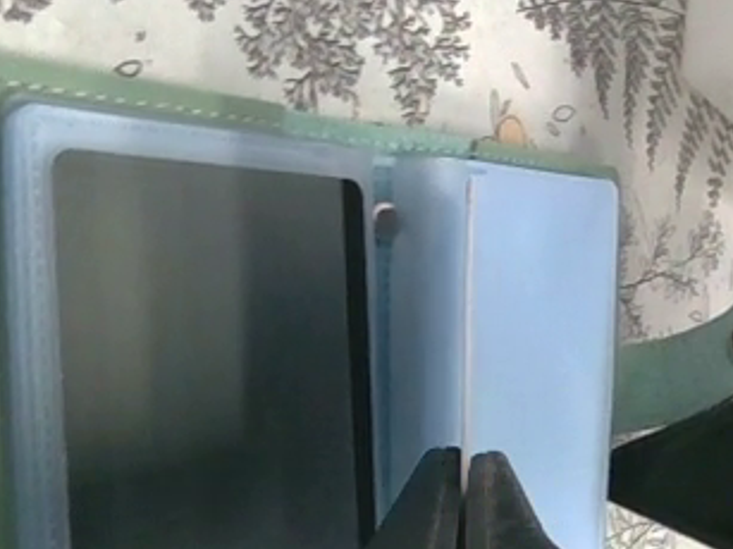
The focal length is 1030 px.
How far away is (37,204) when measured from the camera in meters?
0.129

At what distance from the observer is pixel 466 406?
0.177m

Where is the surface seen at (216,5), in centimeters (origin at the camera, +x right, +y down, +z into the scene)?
(-2.1, -3.9, 15.6)

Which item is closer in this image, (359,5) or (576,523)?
(359,5)

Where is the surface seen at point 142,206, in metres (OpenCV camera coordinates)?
(-0.029, -0.009, 0.139)

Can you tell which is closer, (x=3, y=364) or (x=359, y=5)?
(x=3, y=364)

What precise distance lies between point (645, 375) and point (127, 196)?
5.68 inches

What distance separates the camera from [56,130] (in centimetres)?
13.1

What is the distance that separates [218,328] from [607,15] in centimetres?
14.0

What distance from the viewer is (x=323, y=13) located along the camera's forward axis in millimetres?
172

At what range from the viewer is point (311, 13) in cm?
17.0

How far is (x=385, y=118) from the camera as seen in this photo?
183mm

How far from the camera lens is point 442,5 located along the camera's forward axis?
196 mm

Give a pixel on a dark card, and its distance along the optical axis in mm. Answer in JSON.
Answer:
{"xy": [206, 383], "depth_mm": 147}

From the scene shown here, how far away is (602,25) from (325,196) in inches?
4.23

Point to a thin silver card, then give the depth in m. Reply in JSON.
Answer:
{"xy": [466, 335], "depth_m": 0.176}

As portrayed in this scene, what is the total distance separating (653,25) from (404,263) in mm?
122

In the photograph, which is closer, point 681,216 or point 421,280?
point 421,280

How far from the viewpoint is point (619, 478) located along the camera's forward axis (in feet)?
0.741

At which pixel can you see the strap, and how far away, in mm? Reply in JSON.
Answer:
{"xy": [727, 349], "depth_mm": 265}
